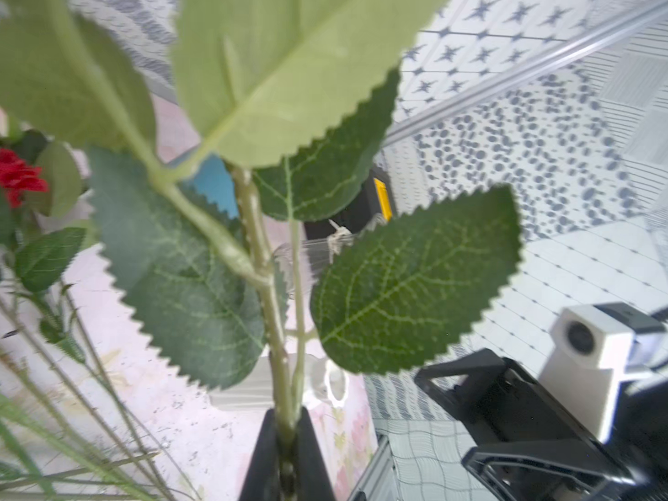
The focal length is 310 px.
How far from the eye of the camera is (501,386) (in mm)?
293

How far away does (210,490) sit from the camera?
0.355 meters

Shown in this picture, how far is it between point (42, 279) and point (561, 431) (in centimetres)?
38.0

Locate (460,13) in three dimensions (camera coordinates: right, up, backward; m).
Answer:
(0.197, 0.356, -0.530)

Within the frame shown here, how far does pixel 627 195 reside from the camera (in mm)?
678

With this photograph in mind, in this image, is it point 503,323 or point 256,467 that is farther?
point 503,323

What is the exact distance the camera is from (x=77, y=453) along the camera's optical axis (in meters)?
0.243

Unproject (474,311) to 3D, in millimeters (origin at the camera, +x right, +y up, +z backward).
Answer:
(28, -12, -68)

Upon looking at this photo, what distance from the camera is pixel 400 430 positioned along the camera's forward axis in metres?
0.858

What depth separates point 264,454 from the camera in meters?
0.072

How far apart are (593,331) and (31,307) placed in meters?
0.436

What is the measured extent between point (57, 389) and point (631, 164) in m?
0.950

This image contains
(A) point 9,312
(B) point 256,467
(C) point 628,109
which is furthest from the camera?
(C) point 628,109

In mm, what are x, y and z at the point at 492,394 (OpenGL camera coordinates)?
(137, -120, -298)

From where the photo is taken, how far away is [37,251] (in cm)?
18.4

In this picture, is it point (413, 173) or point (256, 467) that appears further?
point (413, 173)

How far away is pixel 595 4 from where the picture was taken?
622 mm

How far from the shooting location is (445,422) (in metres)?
0.813

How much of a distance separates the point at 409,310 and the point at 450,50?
0.685 m

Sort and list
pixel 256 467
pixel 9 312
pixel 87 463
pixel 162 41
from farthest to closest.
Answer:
pixel 162 41
pixel 87 463
pixel 9 312
pixel 256 467

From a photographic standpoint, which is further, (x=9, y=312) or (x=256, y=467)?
(x=9, y=312)

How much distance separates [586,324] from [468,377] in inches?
3.71

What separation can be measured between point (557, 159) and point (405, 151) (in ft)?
1.036
